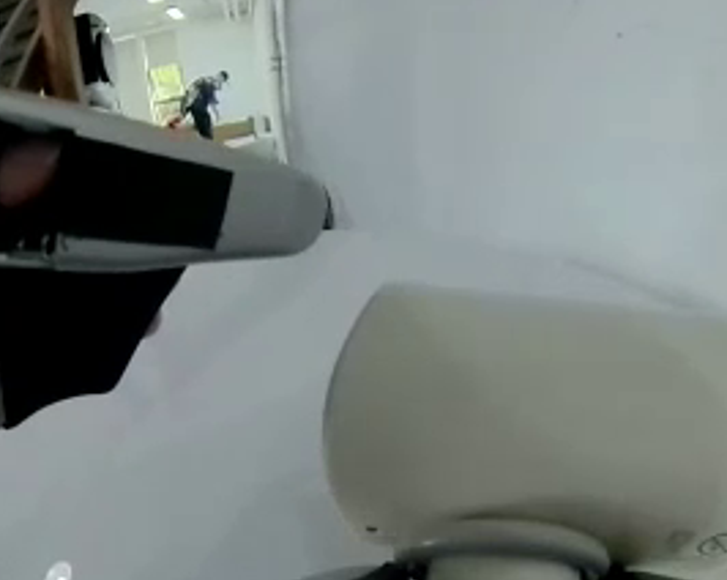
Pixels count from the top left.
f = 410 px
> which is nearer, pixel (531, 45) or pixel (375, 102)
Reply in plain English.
Pixel (531, 45) is nearer.
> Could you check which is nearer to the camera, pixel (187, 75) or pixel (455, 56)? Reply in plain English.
Going with pixel (455, 56).
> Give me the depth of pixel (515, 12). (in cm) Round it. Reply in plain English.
About 39 centimeters.
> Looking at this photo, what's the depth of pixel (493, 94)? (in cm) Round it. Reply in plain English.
The depth is 47 centimeters.
